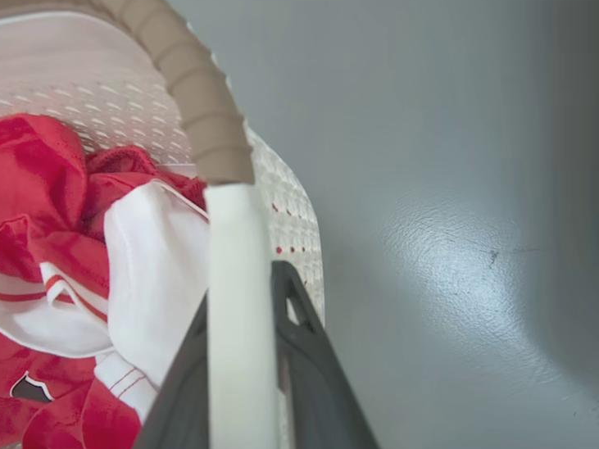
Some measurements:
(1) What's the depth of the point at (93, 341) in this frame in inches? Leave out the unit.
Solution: 6.4
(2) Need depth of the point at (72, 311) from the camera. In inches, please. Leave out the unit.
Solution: 6.3
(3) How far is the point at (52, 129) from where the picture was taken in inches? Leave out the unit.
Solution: 6.6
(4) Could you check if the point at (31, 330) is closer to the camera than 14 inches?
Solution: yep
